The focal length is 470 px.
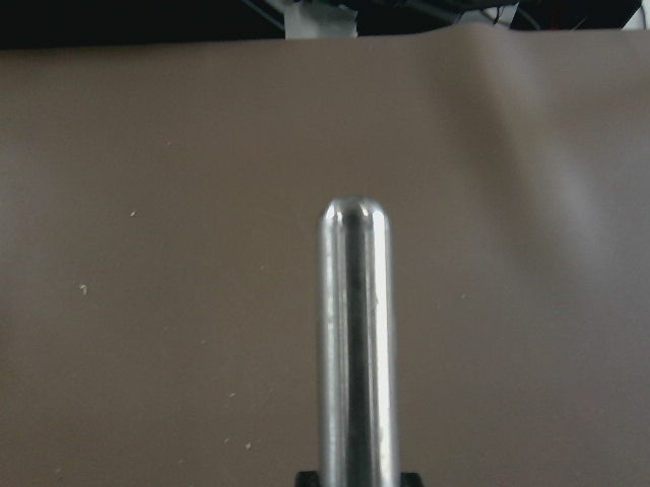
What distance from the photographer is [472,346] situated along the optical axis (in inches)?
12.10

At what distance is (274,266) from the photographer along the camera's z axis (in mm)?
327

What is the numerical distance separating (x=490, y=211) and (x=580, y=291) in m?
0.08

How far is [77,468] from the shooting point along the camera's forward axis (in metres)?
0.27

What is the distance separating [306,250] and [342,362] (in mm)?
234

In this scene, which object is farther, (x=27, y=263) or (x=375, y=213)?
(x=27, y=263)

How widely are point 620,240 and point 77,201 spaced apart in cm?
39.7

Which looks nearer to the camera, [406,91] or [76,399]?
[76,399]

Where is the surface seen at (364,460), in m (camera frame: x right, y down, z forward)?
(0.008, 0.044, 0.097)

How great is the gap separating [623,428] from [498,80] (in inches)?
11.23

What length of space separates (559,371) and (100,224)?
0.33 m

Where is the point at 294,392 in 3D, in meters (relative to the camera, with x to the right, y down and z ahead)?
(-0.019, 0.090, 0.291)

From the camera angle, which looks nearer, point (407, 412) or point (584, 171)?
point (407, 412)

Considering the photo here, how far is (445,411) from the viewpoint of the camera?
0.949 feet

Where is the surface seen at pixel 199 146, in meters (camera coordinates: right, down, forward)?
(-0.098, -0.078, 0.369)

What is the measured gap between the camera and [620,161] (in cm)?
37.6

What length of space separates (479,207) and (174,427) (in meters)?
0.26

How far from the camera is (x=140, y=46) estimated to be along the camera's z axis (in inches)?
16.31

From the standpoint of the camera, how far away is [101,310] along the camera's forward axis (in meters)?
0.31

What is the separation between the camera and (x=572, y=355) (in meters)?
0.31

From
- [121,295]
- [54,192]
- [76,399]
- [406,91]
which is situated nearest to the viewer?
[76,399]

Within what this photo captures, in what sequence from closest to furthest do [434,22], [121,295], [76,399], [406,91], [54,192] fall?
[76,399] → [121,295] → [54,192] → [406,91] → [434,22]

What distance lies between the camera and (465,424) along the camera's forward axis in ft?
0.94
